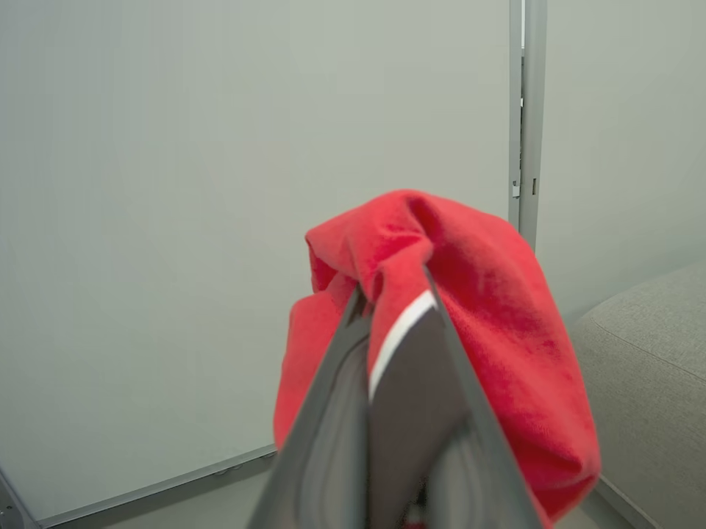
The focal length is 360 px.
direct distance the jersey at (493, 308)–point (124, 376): 629 millimetres
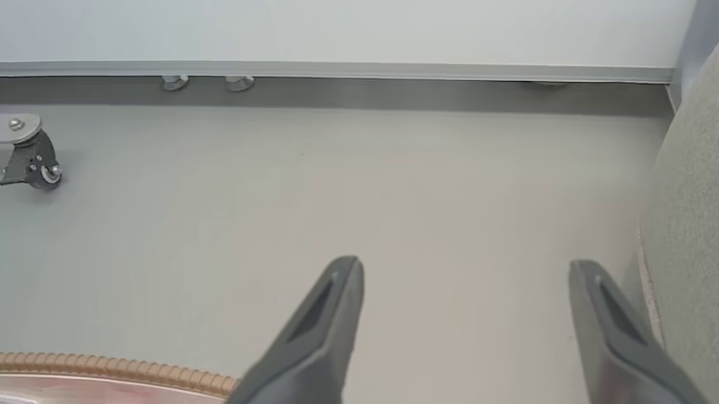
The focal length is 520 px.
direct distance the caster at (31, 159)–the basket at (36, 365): 373 millimetres
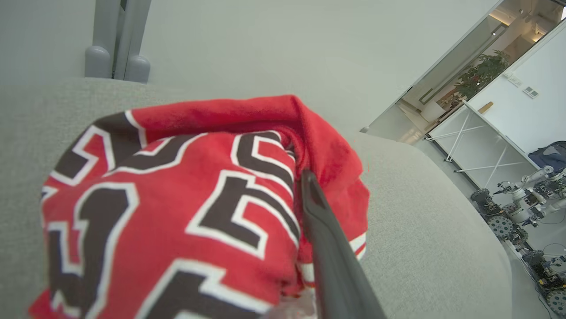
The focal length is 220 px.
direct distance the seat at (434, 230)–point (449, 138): 3292 millimetres
